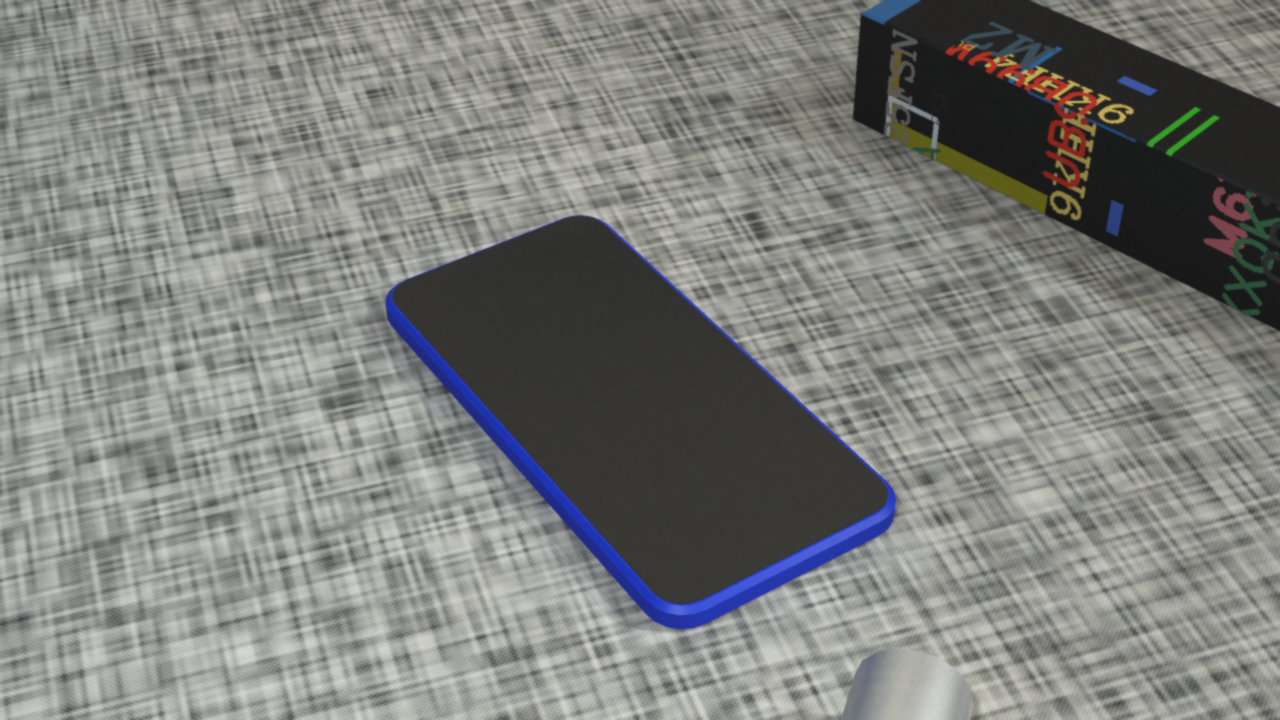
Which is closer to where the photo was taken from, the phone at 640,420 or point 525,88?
The phone at 640,420.

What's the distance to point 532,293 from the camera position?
0.549 meters.

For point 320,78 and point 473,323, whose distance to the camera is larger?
Point 320,78.

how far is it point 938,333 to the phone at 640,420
0.095 meters.

